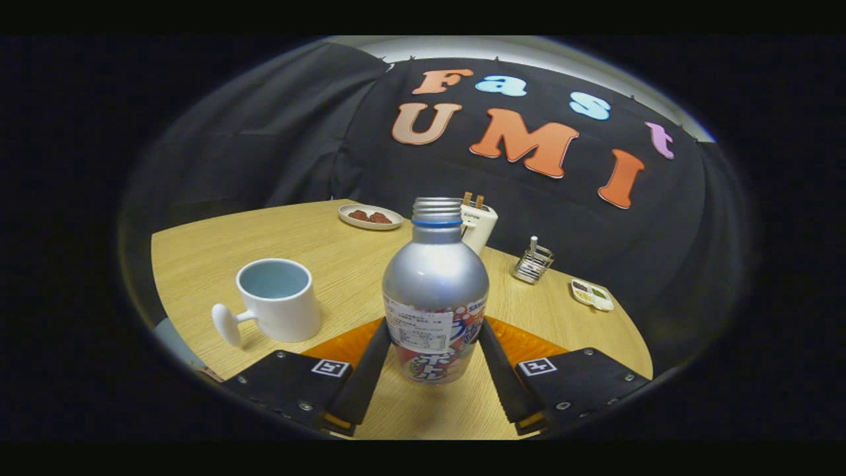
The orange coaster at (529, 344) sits 10.0 centimetres from the camera.
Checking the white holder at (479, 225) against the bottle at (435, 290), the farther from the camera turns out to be the white holder.
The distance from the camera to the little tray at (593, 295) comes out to 46.6 centimetres.
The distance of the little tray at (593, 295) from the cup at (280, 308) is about 70.0 centimetres.
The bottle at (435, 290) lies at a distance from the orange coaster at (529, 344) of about 6.8 centimetres.
